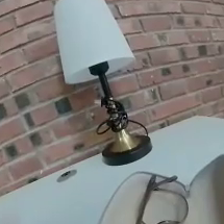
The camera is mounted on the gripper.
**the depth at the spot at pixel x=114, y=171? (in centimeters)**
33.2 cm

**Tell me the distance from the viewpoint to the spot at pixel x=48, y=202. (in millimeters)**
294 mm

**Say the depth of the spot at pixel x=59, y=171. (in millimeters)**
444 mm

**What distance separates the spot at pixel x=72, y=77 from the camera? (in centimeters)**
34.3 cm

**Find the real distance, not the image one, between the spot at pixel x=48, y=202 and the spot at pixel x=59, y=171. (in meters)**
0.152 m

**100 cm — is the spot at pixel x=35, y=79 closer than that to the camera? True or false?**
true

